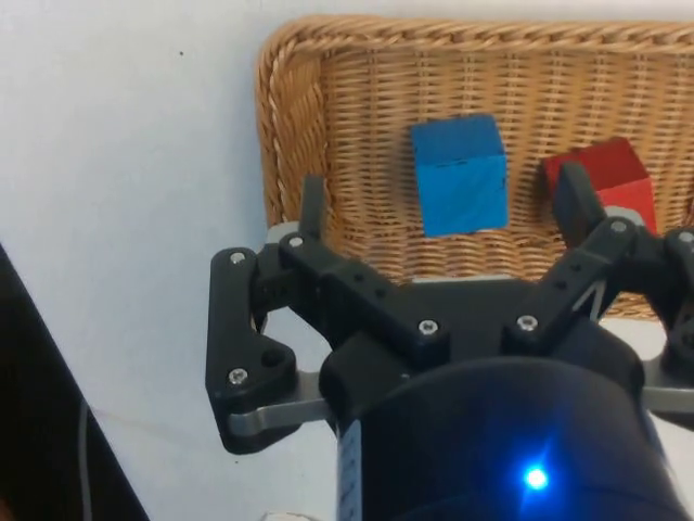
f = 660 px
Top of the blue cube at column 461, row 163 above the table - 6.7 centimeters
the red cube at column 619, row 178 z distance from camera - 37.8 centimeters
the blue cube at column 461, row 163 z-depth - 36.2 centimeters
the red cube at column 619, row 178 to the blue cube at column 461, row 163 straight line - 9.4 centimeters
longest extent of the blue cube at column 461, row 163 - 6.8 centimeters
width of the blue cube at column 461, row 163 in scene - 4.8 centimeters
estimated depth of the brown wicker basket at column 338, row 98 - 39.6 centimeters
